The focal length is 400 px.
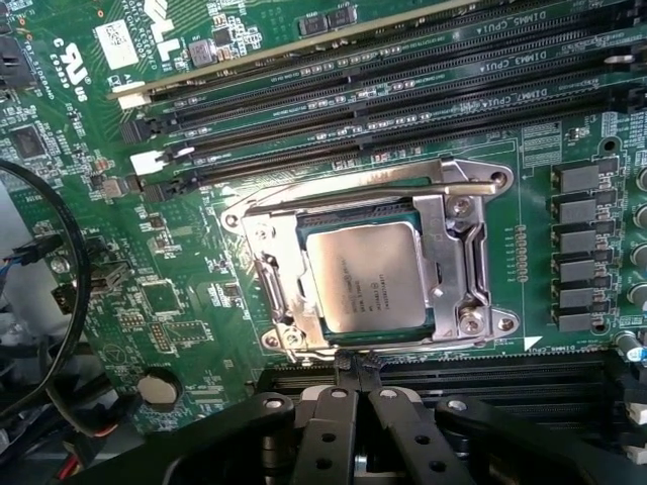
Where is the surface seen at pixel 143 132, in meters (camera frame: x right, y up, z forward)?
(-0.057, 0.036, 0.124)

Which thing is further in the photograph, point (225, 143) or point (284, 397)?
point (225, 143)

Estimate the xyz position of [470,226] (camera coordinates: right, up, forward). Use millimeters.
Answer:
(49, 7, 132)

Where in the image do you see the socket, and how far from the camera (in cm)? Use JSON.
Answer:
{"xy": [459, 236], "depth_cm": 13.5}

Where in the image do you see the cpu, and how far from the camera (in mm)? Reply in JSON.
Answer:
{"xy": [363, 273], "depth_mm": 142}

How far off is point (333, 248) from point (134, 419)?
16.0cm

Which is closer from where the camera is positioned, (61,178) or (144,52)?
(144,52)

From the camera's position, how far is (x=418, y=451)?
0.08 meters

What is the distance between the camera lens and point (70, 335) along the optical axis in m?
0.15

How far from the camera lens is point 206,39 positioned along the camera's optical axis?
0.409 feet

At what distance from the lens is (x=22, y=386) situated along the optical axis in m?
0.22

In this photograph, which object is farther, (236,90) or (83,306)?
(83,306)

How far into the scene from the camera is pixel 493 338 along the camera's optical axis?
0.15 metres

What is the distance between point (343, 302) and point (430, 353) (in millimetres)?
44

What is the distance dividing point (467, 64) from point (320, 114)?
4.6 cm

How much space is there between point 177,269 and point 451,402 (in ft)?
0.39

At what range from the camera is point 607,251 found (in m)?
0.13

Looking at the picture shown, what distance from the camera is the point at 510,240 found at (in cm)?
13.5

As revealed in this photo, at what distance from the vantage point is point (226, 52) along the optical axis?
0.13 m
